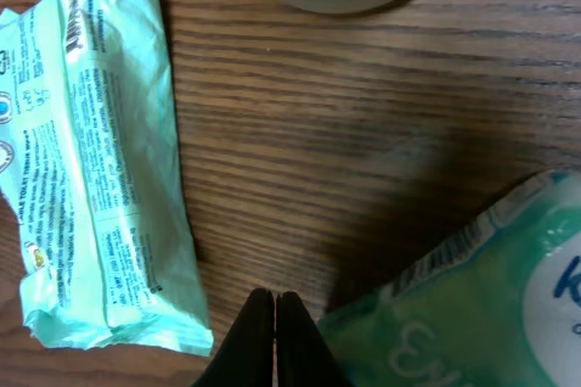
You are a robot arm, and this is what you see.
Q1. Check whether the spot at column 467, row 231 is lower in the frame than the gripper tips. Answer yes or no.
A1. no

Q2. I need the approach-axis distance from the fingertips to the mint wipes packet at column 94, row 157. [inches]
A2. 1.3 in

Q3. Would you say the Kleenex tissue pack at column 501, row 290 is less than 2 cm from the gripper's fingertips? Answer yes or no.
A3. no

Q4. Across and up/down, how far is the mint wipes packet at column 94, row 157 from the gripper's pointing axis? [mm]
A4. left 54 mm / up 25 mm

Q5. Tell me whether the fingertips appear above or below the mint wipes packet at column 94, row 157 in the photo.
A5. below

